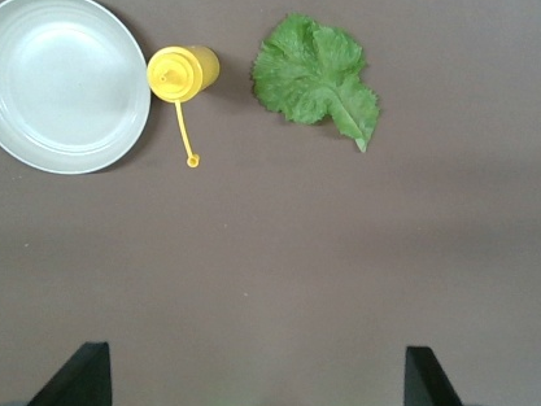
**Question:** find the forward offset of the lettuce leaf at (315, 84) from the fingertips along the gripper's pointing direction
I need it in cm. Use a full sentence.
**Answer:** For the fingertips to be even with the lettuce leaf at (315, 84), the arm must advance 40.8 centimetres.

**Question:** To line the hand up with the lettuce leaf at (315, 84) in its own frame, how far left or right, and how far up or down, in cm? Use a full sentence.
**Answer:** Aligning the claw with the lettuce leaf at (315, 84) in the gripper's own frame takes 3.8 centimetres right and 11.3 centimetres up.

